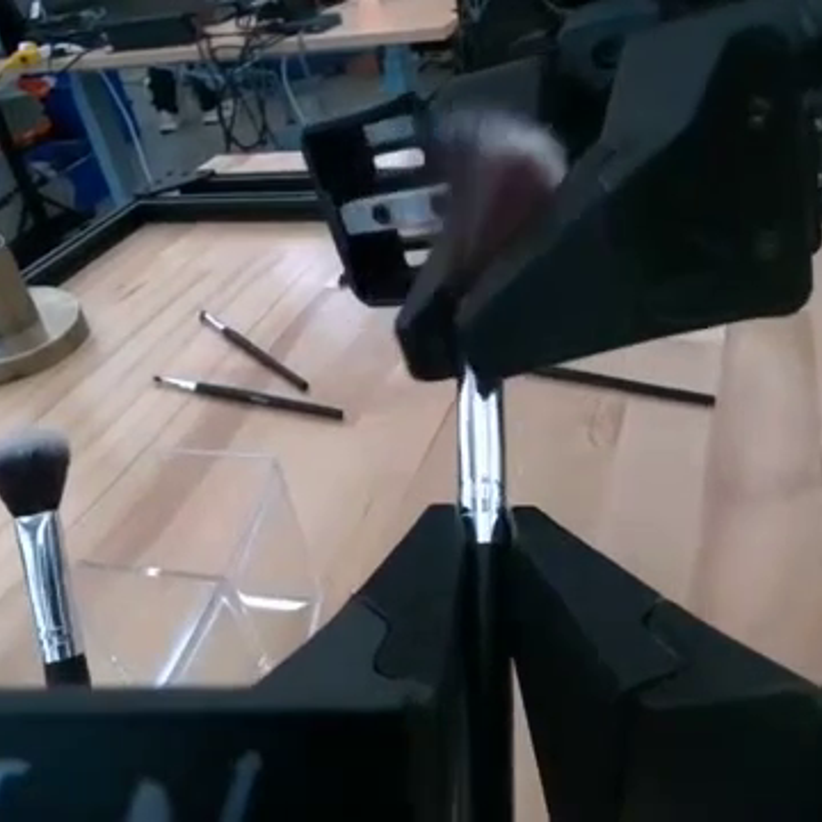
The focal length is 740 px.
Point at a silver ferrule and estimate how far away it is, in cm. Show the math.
Pixel: (37, 528)
Endpoints: (35, 514), (62, 660)
Apparent size = √((62 − 35)² + (660 − 514)²) = 148 px
True size ≈ 4.6 cm
Depth = focal length × true size ÷ apparent size = 740 × 4.6 ÷ 148 = 23.0 cm
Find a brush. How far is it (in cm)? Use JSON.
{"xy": [28, 464], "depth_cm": 22.7}
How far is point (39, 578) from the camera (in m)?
0.227
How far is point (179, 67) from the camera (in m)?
1.910
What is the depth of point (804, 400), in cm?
36.6
